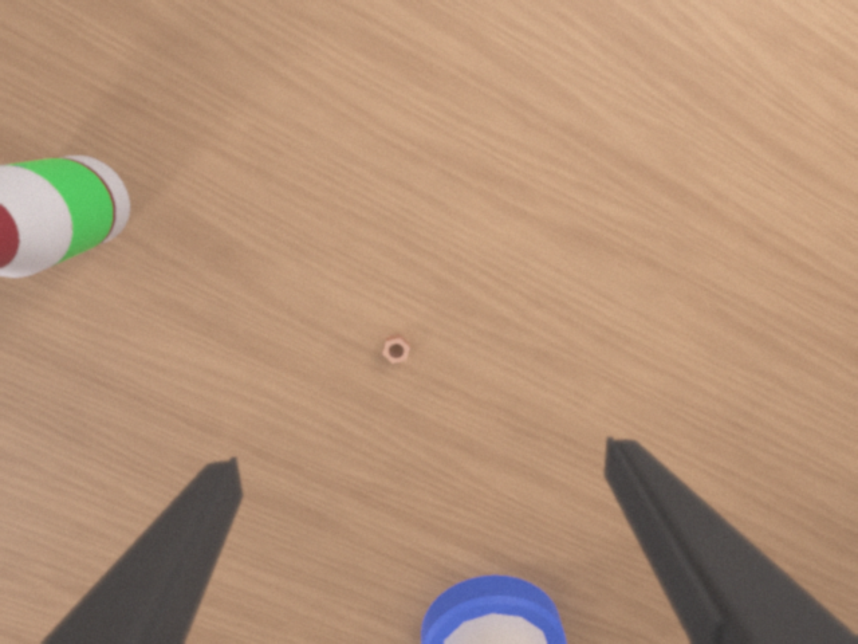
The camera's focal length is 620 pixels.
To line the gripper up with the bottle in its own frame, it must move 1.7 centimeters up.
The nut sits 32.7 centimeters from the camera.
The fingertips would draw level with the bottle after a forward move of 15.3 centimeters.
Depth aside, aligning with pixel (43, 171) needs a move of 14.8 centimeters to the left and 3.1 centimeters up.
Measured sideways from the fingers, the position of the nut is 0.9 centimeters to the left.
